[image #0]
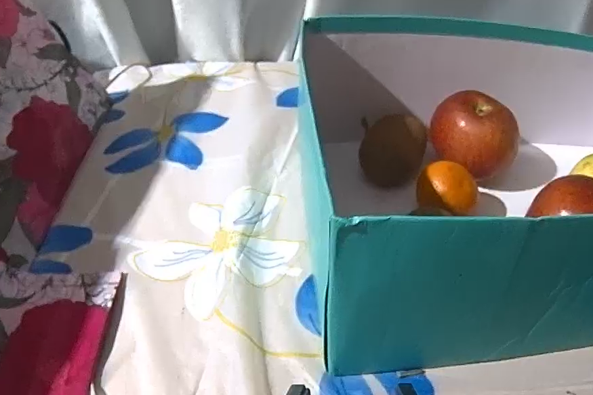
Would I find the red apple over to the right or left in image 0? right
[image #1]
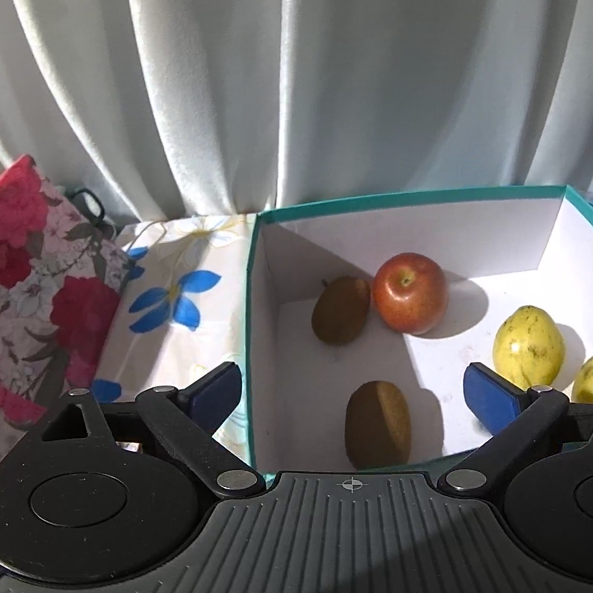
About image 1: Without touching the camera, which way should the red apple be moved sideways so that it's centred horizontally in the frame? left
